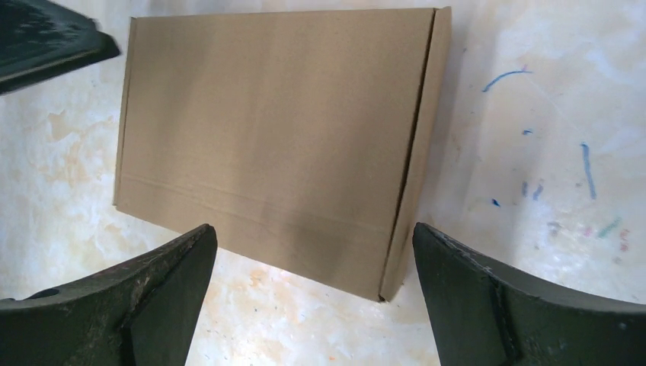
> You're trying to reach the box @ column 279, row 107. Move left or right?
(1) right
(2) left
(2)
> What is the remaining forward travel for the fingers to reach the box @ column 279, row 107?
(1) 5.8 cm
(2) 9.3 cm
(1)
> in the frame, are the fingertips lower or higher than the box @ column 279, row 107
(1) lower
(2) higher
(1)
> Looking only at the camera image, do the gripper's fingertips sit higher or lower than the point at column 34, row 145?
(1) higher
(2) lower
(2)
